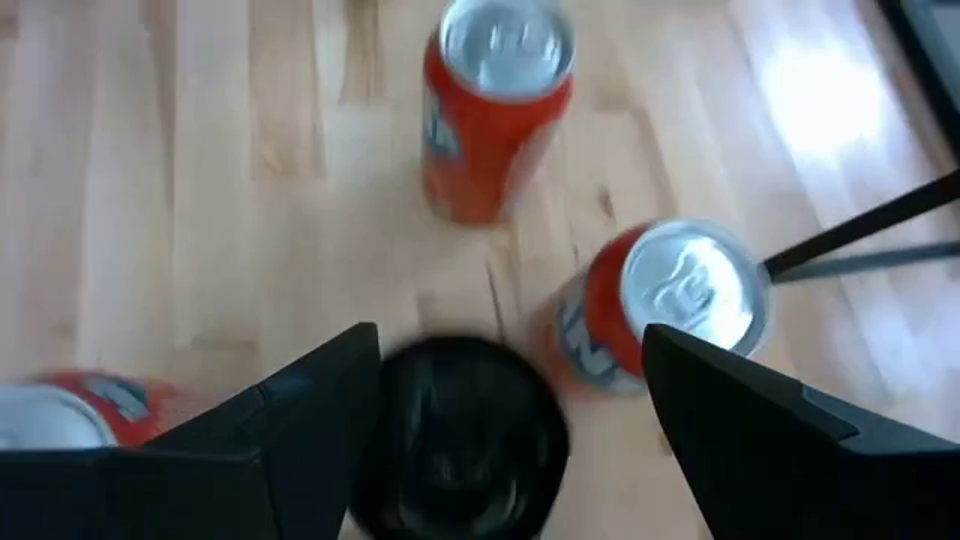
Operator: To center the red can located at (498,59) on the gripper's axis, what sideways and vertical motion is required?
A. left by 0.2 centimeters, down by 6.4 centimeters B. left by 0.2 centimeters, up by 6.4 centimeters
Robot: B. left by 0.2 centimeters, up by 6.4 centimeters
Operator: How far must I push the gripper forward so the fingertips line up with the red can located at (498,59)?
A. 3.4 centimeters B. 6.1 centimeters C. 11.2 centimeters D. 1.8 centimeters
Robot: C. 11.2 centimeters
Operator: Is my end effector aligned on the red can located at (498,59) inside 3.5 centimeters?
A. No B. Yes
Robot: A. No
